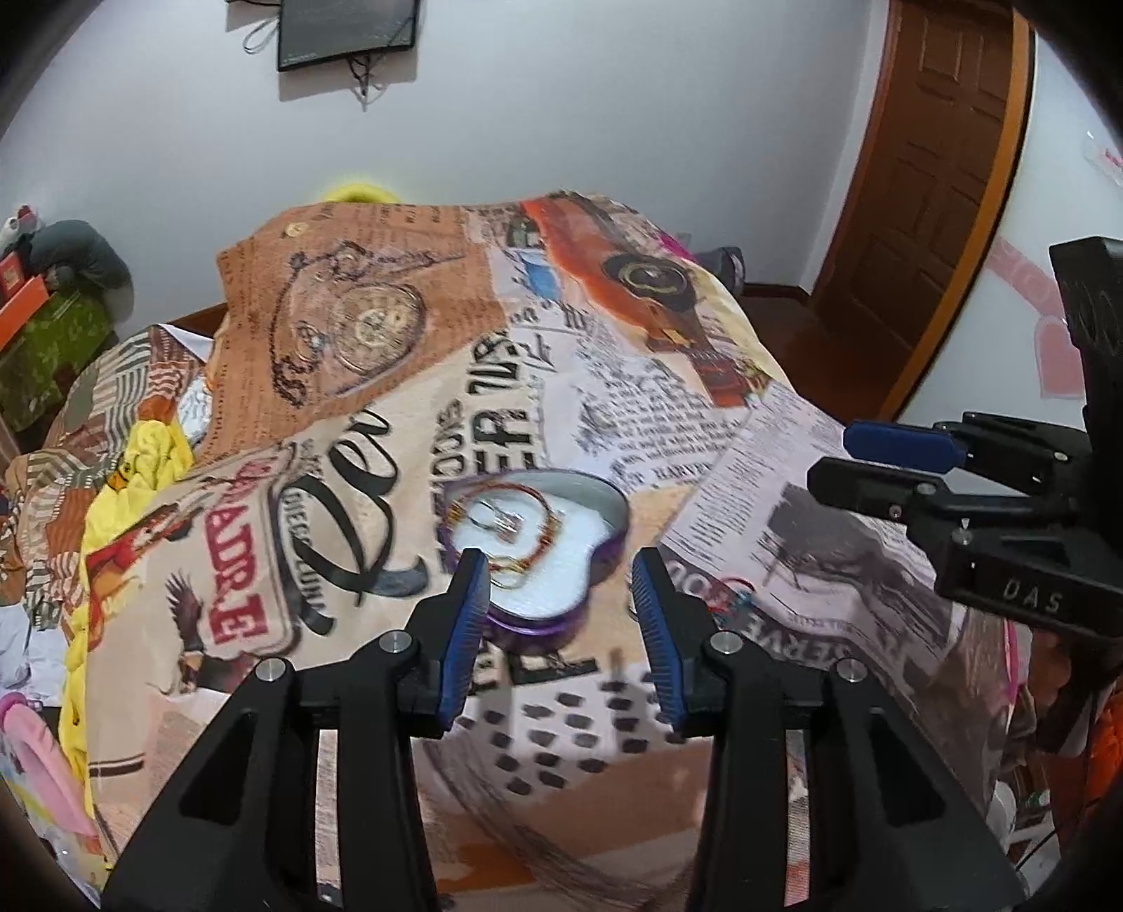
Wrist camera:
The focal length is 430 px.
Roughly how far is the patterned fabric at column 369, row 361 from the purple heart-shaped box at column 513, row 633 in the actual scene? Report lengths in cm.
39.6
